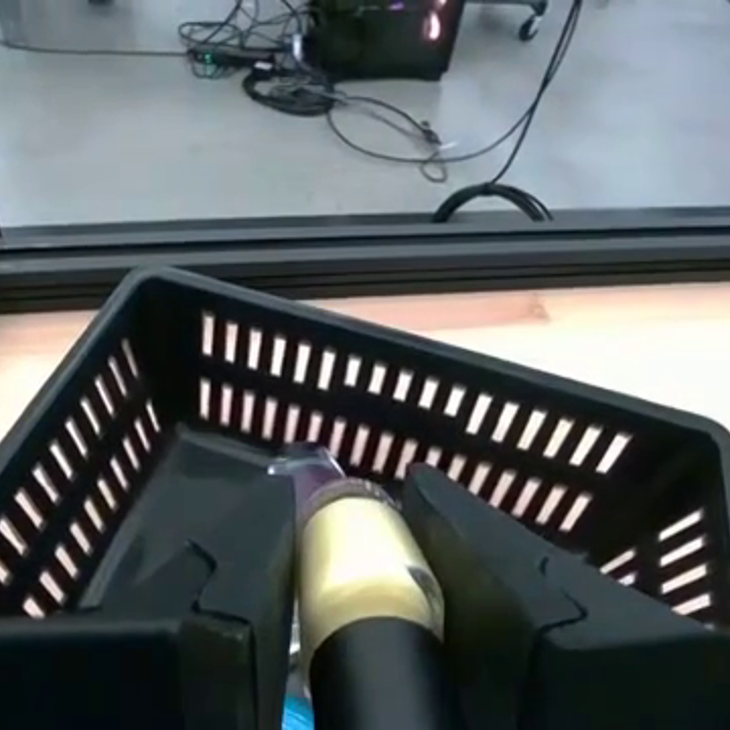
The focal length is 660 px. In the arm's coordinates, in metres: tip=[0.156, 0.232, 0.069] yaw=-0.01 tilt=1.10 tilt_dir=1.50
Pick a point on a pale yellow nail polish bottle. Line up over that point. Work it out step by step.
Pale yellow nail polish bottle: pixel (357, 568)
Where the gripper would land: (299, 640)
Error right in the image: about -0.004 m
Error up in the image: about -0.025 m, ignoring height (the point only appears above the landing spot because of the viewpoint)
Image right, in the arm's axes = (cos(yaw), sin(yaw)) = (cos(-0.01), sin(-0.01)) = (1.000, -0.010)
Image up, in the arm's axes = (-sin(yaw), cos(yaw)) = (0.010, 1.000)
Move = error right * image right + error up * image up = -0.004 * (1.000, -0.010) + (-0.025) * (0.010, 1.000) = (-0.004, -0.025) m
Target = tip + move = (0.156, 0.232) + (-0.004, -0.025) = (0.152, 0.207) m
Length of the move = sqrt((-0.004)^2 + (-0.025)^2) = 0.025 m
Already lined up (within 0.02 m)? 0.025 >= 0.02, so no
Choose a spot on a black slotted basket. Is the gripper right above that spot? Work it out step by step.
Black slotted basket: pixel (485, 434)
Where the gripper would land: (299, 640)
Error right in the image: about 0.048 m
Error up in the image: about 0.046 m
Image right, in the arm's axes = (cos(yaw), sin(yaw)) = (cos(-0.01), sin(-0.01)) = (1.000, -0.010)
Image up, in the arm's axes = (-sin(yaw), cos(yaw)) = (0.010, 1.000)
Move = error right * image right + error up * image up = 0.048 * (1.000, -0.010) + 0.046 * (0.010, 1.000) = (0.048, 0.046) m
Target = tip + move = (0.156, 0.232) + (0.048, 0.046) = (0.204, 0.278) m
Length of the move = sqrt(0.048^2 + 0.046^2) = 0.066 m
Lined up (within 0.02 m)? 0.066 >= 0.02, so no
